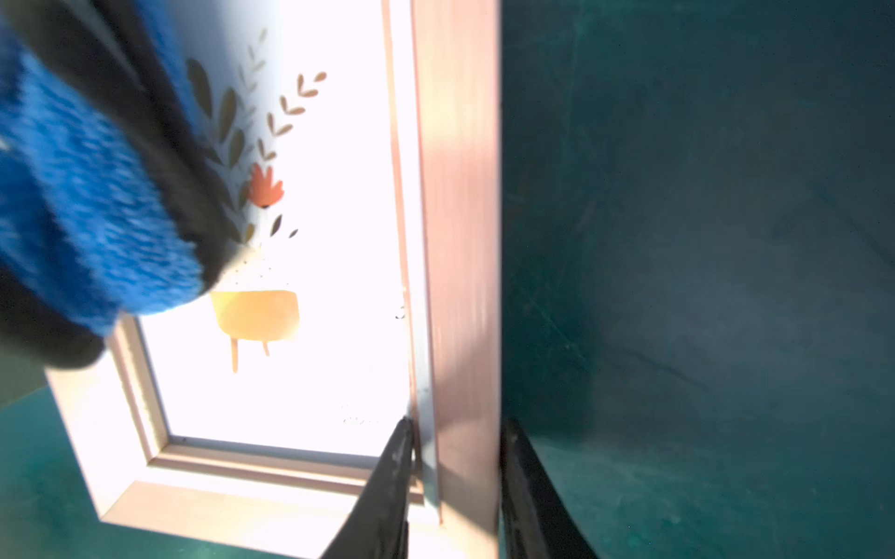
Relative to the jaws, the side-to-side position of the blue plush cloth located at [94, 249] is 82 mm to the left.
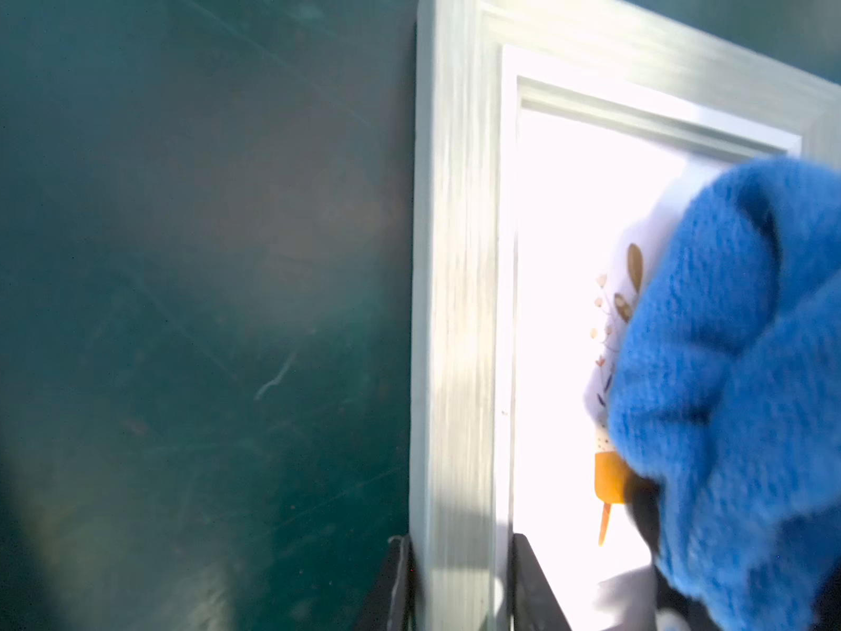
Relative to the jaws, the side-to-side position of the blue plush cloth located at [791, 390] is 66 mm to the right.
